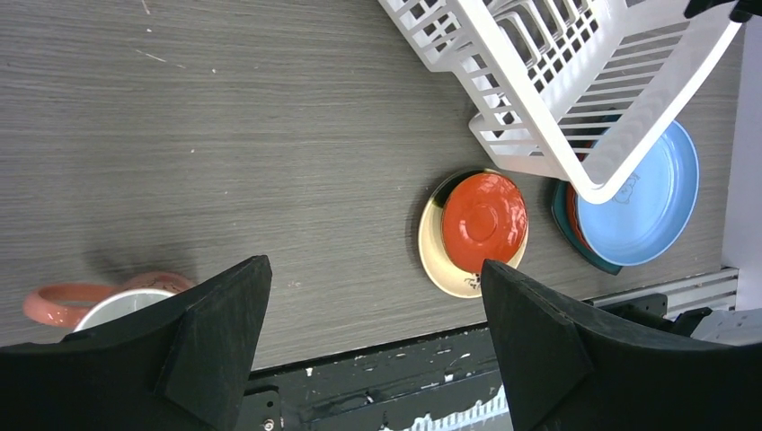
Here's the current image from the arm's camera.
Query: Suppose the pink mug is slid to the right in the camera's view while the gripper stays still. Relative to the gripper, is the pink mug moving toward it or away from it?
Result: Toward it
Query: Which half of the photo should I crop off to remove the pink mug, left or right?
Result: Left
